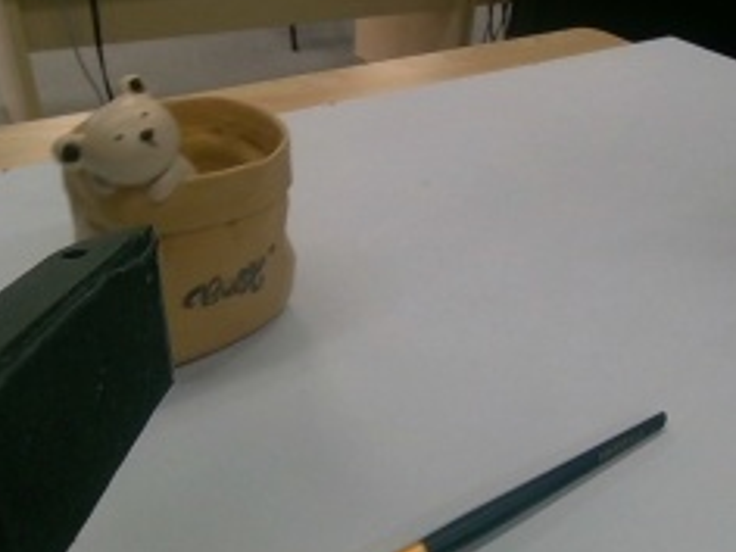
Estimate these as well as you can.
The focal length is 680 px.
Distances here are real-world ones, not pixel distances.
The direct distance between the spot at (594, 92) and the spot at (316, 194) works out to 26.9 cm.
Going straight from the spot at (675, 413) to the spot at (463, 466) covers 8.9 cm.
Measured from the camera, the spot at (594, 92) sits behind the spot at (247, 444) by 27.6 cm.
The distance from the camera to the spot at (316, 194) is 36.8 cm.
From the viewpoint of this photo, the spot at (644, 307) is 30.4 cm away.
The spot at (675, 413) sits 25.3 cm from the camera.
